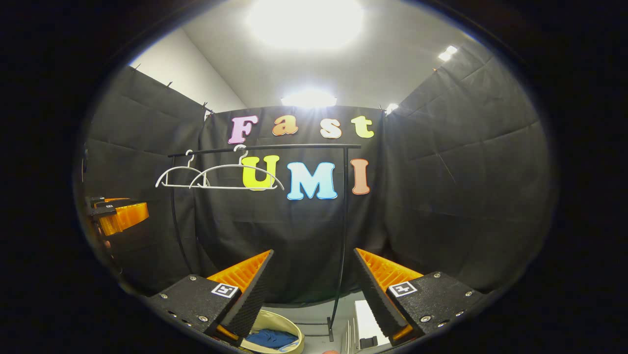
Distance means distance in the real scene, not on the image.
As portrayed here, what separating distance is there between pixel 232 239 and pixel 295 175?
0.719 meters

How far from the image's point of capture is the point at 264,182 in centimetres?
112.3

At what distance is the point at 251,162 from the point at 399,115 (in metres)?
1.255

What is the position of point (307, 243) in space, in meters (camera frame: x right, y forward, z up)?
(-0.054, 1.032, -0.505)

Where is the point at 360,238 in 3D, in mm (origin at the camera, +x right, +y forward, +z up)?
(354, 1115, -508)

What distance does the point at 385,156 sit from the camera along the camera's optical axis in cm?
119.2

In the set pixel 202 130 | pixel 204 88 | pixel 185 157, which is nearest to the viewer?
pixel 185 157

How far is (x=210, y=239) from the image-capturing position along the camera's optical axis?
3.031ft

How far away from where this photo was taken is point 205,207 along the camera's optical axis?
98.2cm

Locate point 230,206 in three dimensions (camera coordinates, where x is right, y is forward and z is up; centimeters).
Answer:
(-62.3, 101.8, -21.7)

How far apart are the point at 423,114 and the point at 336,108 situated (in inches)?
32.45

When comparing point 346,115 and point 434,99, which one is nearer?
point 434,99

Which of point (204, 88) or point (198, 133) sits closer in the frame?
point (198, 133)

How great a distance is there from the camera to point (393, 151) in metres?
1.121

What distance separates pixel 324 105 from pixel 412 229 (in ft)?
4.548

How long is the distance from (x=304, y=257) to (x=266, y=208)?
0.489 meters

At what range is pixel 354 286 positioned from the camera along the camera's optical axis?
1.072 m

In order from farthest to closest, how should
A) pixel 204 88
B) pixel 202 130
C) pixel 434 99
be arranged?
1. pixel 204 88
2. pixel 202 130
3. pixel 434 99

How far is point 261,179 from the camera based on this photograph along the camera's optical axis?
1.128m

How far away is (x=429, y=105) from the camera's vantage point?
2.183 feet

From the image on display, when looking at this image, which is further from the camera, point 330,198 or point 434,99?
point 330,198

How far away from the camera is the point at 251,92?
2.202 m

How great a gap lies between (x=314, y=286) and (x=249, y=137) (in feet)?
4.968
